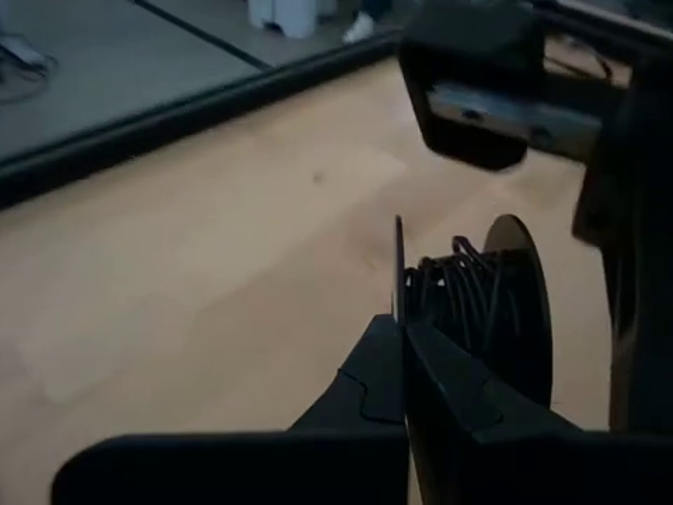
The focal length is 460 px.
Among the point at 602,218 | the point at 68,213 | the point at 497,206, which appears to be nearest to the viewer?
the point at 602,218

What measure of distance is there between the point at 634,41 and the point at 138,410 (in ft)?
1.916

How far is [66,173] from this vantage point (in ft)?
0.892

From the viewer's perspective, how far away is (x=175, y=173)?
29.2 centimetres

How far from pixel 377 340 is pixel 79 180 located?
256 millimetres

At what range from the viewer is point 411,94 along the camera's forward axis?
13.8cm

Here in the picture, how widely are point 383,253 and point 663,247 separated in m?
0.168

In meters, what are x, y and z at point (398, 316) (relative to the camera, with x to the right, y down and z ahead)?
(0.014, 0.015, 0.104)

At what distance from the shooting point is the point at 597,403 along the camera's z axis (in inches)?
7.77

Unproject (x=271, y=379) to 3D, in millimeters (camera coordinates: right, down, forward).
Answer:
(-28, 54, 196)

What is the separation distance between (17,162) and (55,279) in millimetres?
82

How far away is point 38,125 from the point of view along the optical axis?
1709 mm

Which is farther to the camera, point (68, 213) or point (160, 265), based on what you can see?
point (68, 213)

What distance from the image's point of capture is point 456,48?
4.42 inches

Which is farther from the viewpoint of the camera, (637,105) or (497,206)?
(497,206)

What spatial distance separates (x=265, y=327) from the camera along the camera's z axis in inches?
8.44

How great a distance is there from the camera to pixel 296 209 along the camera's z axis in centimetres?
27.5
